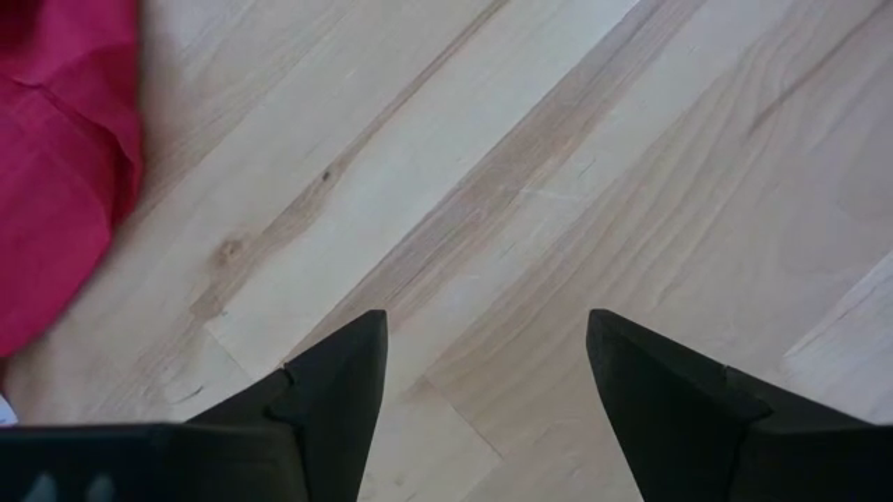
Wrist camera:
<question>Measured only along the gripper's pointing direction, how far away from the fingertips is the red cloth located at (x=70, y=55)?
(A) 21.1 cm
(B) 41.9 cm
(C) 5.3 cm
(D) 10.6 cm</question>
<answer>D</answer>
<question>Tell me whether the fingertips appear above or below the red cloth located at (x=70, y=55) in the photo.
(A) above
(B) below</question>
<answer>B</answer>
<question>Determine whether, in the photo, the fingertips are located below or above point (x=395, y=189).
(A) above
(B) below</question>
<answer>B</answer>
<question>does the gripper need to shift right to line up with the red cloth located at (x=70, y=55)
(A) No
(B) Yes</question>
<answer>A</answer>
